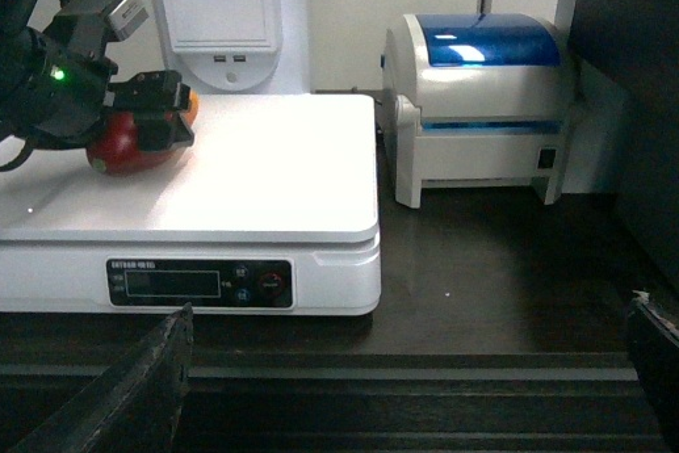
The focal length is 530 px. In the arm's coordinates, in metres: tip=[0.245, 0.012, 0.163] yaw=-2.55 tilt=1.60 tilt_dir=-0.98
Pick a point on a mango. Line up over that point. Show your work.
Mango: at (118, 145)
Where the gripper would land: below the image
Error right in the image ≈ -0.184 m
Error up in the image ≈ 0.284 m
Image right, in the arm's axes = (cos(yaw), sin(yaw)) = (cos(-2.55), sin(-2.55)) = (-0.830, -0.558)
Image up, in the arm's axes = (-sin(yaw), cos(yaw)) = (0.558, -0.830)
Move = error right * image right + error up * image up = -0.184 * (-0.830, -0.558) + 0.284 * (0.558, -0.830) = (0.311, -0.133) m
Target = tip + move = (0.245, 0.012) + (0.311, -0.133) = (0.556, -0.121) m
Distance to move = sqrt(0.311^2 + (-0.133)^2) = 0.338 m
Lined up before moving (within 0.02 m)? 0.338 >= 0.02, so no
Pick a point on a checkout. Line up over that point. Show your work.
Checkout: at (449, 326)
Where the gripper would land: below the image
Error right in the image ≈ 0.067 m
Error up in the image ≈ 0.237 m
Image right, in the arm's axes = (cos(yaw), sin(yaw)) = (cos(-2.55), sin(-2.55)) = (-0.830, -0.558)
Image up, in the arm's axes = (-sin(yaw), cos(yaw)) = (0.558, -0.830)
Move = error right * image right + error up * image up = 0.067 * (-0.830, -0.558) + 0.237 * (0.558, -0.830) = (0.077, -0.234) m
Target = tip + move = (0.245, 0.012) + (0.077, -0.234) = (0.322, -0.222) m
Distance to move = sqrt(0.077^2 + (-0.234)^2) = 0.246 m
Lined up before moving (within 0.02 m)? 0.246 >= 0.02, so no
